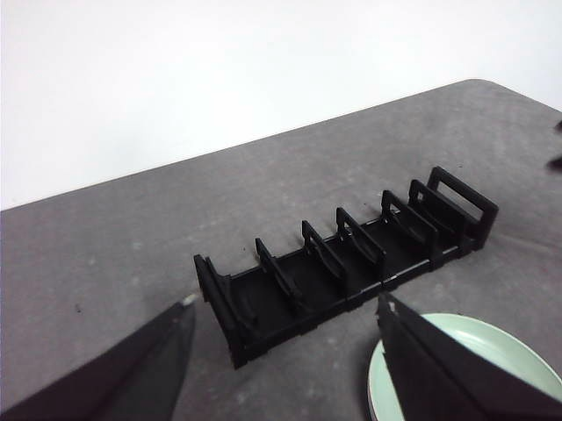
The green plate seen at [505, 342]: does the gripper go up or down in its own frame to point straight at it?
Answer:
down
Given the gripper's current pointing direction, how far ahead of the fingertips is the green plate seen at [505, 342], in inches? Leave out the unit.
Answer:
10.7
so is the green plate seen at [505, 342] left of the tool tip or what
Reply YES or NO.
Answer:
NO
